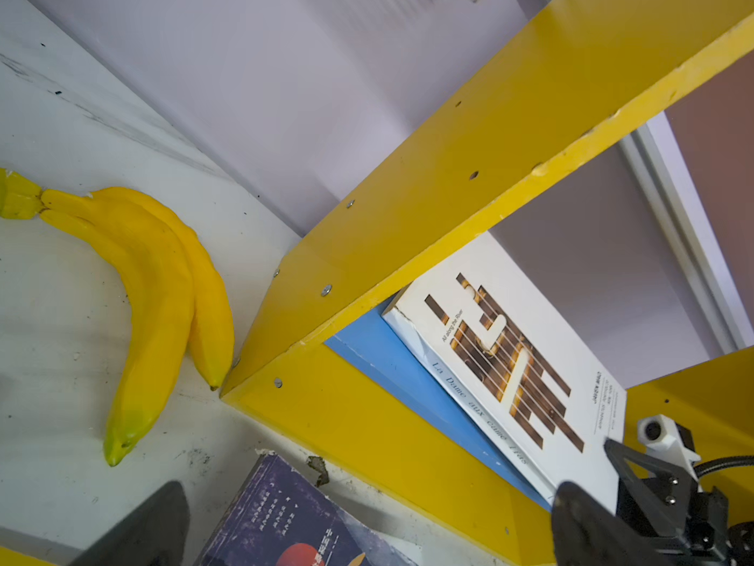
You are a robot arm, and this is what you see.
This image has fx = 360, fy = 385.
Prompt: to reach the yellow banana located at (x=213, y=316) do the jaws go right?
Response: no

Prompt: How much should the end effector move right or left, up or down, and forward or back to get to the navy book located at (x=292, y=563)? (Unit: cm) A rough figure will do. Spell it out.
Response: six centimetres to the left, eighteen centimetres down, eight centimetres forward

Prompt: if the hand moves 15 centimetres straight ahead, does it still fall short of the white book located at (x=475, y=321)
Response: yes

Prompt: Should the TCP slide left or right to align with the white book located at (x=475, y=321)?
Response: right

